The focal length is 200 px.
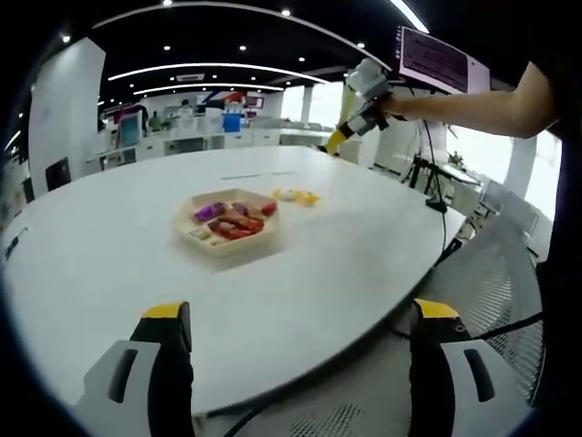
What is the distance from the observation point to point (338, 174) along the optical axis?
0.757 metres

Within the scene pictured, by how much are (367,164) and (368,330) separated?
4485mm

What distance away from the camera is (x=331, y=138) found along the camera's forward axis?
0.340 metres

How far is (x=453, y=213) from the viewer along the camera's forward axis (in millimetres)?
547

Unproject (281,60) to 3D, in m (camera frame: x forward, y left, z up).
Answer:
(3.732, 0.296, 4.053)

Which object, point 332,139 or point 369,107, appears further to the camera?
point 332,139

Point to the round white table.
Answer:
(107, 263)

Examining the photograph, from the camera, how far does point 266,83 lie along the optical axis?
16.950 ft

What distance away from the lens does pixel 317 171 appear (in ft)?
2.522

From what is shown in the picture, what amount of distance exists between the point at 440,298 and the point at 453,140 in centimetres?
391.3

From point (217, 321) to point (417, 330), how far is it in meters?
0.194

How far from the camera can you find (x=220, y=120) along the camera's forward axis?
7.258ft

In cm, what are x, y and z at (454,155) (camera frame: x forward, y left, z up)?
(208.0, -252.8, 99.1)

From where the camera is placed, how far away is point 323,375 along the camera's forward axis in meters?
0.149

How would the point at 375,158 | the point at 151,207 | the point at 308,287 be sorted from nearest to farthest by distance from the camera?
the point at 308,287, the point at 151,207, the point at 375,158

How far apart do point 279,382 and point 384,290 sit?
0.190m

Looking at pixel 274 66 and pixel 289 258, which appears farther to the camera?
pixel 274 66

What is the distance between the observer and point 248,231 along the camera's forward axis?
316mm

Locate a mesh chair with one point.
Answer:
[511,300]
